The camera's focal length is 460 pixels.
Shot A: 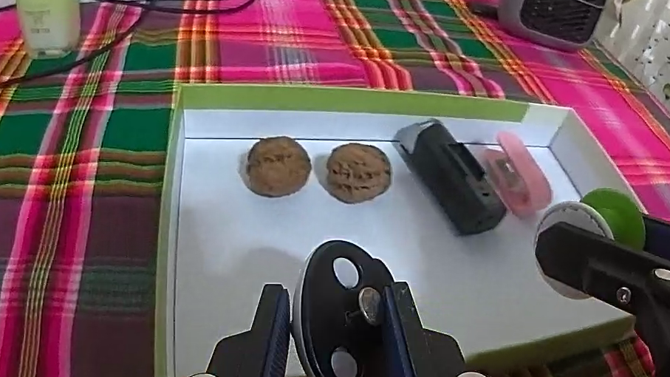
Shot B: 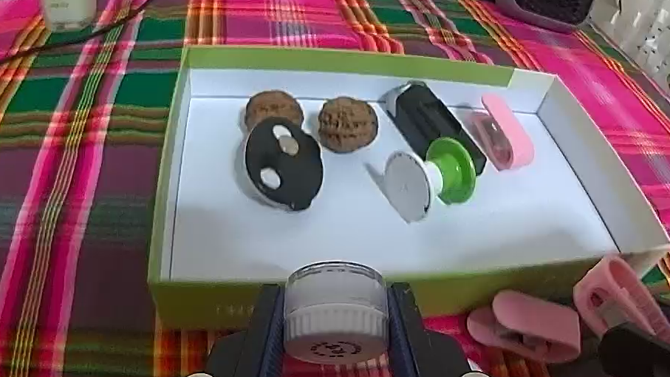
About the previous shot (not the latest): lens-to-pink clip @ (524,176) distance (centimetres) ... 22.8
